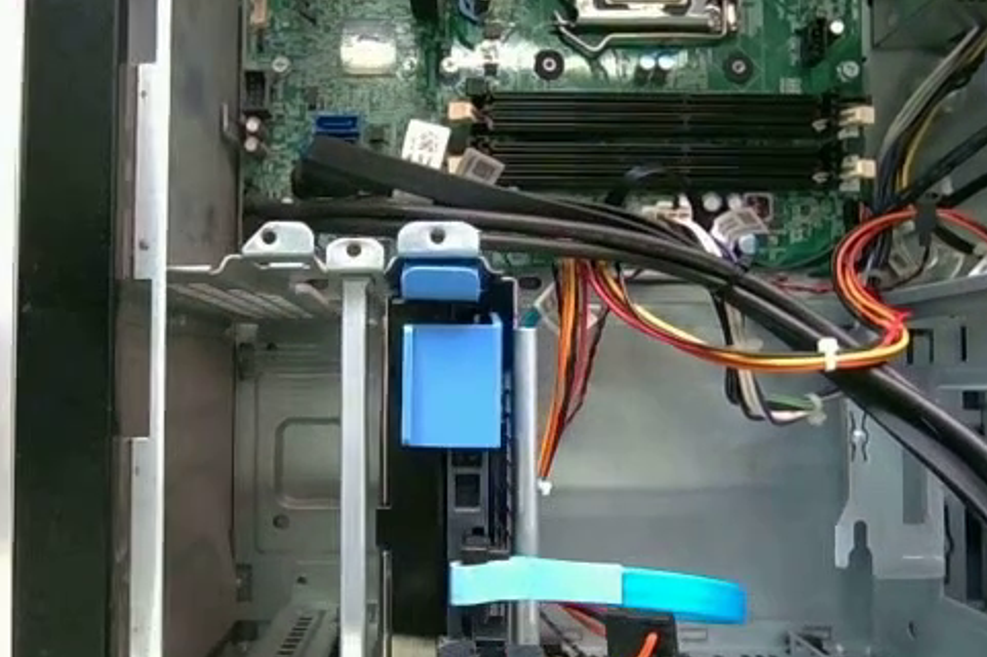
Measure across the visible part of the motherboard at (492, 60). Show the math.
Actual span ≈ 24.4 cm
Edges: (245, 60), (862, 60)
Span in pixels = 862 - 245 = 617 px
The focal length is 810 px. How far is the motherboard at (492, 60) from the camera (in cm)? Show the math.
Depth = focal length * actual span / span in pixels = 810 * 24.4 / 617 = 32.0 cm
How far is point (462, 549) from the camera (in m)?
0.175
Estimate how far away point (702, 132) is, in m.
0.312
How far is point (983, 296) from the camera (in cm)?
25.0
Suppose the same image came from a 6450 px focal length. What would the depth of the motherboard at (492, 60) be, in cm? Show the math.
Depth = focal length * actual span / span in pixels = 6450 * 24.4 / 617 = 255.1 cm
